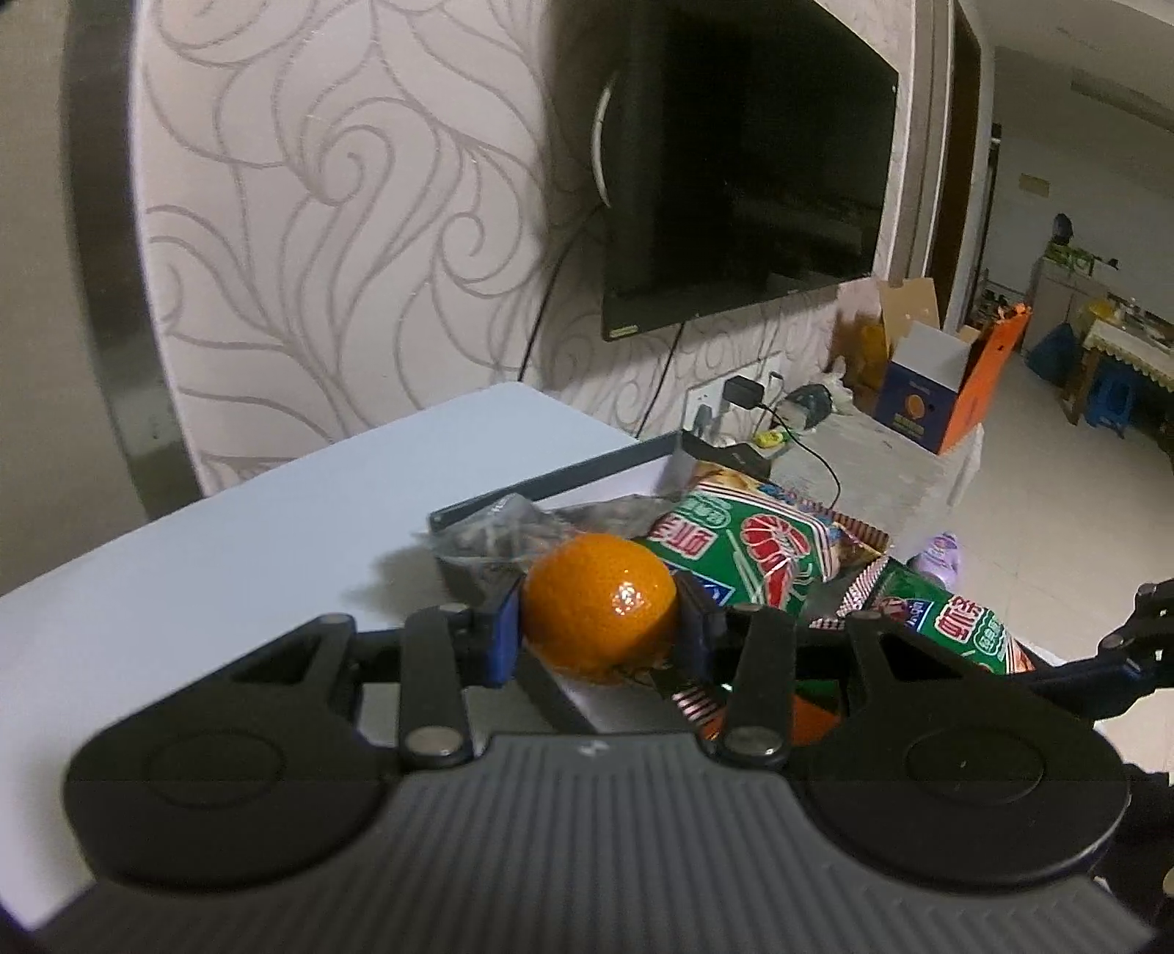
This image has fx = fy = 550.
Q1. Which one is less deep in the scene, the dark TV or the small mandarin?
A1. The small mandarin

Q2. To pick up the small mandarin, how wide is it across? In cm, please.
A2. ~3.7 centimeters

